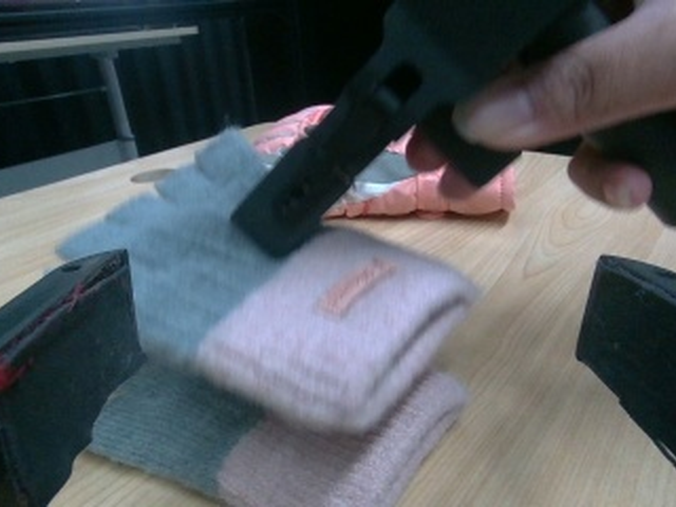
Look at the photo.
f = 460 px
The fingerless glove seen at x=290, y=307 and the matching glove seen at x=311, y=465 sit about 5.4 cm from each other.
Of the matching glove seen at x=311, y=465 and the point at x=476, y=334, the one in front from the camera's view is the matching glove seen at x=311, y=465.
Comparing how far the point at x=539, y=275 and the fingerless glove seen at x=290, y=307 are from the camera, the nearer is the fingerless glove seen at x=290, y=307.
